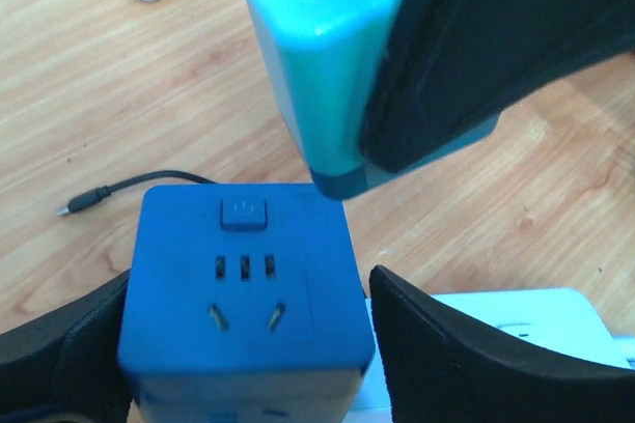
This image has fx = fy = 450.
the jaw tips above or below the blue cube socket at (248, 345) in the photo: above
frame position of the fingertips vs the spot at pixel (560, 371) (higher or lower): higher
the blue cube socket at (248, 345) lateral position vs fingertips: 0.2 cm to the left
